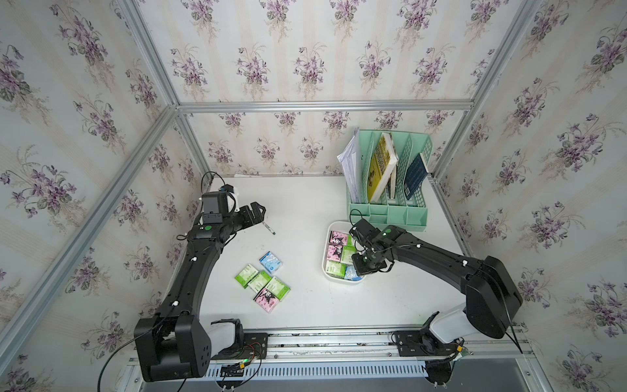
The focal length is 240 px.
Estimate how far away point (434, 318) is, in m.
0.668
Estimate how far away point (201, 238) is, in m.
0.546
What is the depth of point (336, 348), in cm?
75.4
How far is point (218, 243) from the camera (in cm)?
56.0
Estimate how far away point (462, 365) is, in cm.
71.9
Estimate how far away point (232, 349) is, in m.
0.680
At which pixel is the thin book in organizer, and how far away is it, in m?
(393, 182), 1.053 m
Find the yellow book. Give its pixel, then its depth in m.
(377, 181), 1.004 m
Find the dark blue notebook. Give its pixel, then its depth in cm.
(413, 179), 108.7 cm
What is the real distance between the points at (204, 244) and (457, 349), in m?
0.782
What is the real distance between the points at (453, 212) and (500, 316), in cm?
79.7
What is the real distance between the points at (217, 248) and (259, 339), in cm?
39.2
